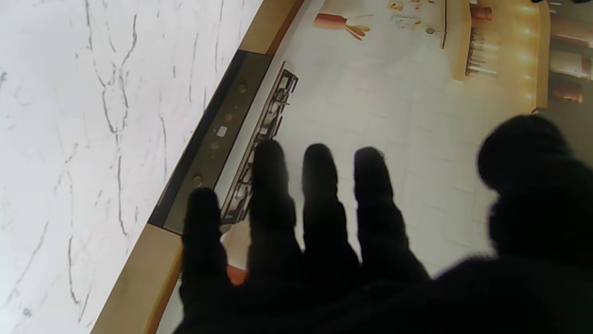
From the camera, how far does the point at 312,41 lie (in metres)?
0.707

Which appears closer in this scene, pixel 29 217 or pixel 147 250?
pixel 29 217

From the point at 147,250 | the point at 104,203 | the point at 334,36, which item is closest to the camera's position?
the point at 104,203

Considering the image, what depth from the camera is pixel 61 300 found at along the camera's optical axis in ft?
0.982

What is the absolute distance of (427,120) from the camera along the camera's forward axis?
25.17 inches

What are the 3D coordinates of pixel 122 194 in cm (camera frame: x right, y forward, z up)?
(-23.5, 35.5, -3.9)

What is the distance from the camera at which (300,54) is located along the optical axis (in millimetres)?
695

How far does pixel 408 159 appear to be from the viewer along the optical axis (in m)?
0.614

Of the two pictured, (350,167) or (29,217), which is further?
(350,167)

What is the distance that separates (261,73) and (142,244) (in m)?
0.486

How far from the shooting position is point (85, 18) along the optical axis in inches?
8.77

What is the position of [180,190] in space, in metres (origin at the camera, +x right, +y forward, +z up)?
(-0.231, 0.544, -0.052)

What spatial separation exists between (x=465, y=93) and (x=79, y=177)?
808 millimetres

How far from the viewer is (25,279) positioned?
0.242m

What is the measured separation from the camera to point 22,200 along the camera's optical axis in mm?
217

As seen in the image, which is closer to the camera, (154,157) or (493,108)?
(154,157)

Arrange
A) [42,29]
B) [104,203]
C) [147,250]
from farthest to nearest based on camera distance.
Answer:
[147,250]
[104,203]
[42,29]

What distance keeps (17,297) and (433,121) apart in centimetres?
78.7

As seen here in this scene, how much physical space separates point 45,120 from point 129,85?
10.8 cm

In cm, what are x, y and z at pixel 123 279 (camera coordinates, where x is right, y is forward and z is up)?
(-30.9, 47.1, -21.2)

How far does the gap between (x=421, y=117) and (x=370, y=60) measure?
20.6 cm

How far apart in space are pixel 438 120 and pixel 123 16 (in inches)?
26.41

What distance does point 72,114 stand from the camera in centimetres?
24.2
